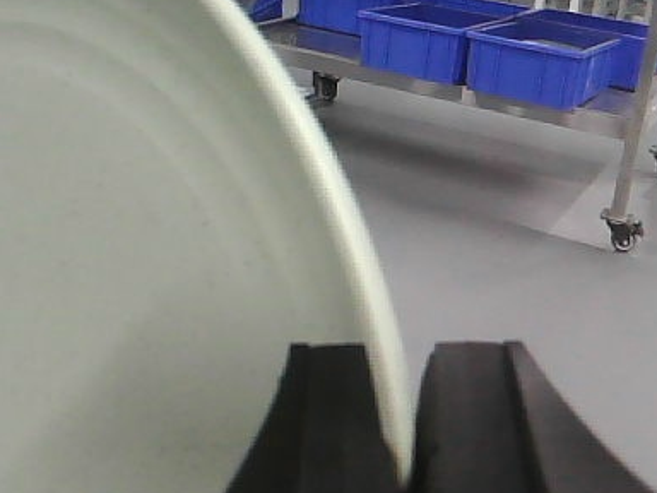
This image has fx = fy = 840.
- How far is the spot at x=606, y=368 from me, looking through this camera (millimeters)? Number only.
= 1883
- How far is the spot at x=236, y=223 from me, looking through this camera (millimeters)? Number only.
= 143
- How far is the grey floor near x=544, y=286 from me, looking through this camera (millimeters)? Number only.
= 2172
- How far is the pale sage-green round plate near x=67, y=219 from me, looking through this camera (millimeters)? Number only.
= 162
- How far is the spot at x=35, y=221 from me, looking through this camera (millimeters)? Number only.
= 166
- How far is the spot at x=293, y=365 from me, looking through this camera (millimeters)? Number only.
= 103
